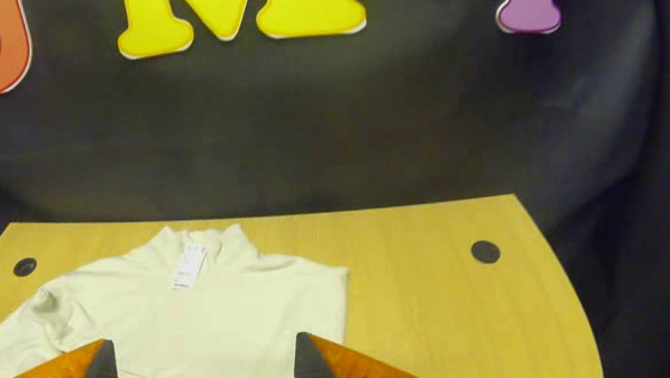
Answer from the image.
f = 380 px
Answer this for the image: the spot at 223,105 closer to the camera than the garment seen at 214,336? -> No
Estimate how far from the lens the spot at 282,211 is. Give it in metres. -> Measured from the camera, the spot at 282,211 is 0.720 metres away.
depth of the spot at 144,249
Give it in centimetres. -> Measured from the camera, the spot at 144,249 is 58.6 centimetres away.
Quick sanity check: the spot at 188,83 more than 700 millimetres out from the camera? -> No
